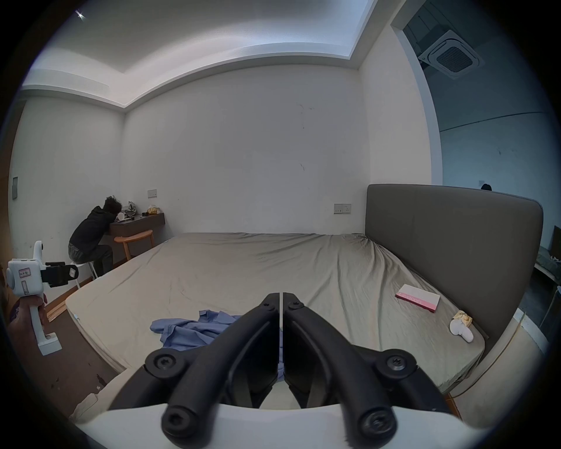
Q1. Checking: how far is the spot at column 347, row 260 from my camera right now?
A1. It's about 100.6 centimetres away.

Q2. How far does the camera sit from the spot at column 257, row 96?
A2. Around 134.3 centimetres.

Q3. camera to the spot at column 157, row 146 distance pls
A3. Around 149.3 centimetres.

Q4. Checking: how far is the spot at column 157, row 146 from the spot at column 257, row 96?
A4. It comes to 131.6 centimetres.

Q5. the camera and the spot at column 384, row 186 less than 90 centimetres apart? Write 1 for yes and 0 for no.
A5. 0

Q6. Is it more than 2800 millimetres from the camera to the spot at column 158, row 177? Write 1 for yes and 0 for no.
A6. 0

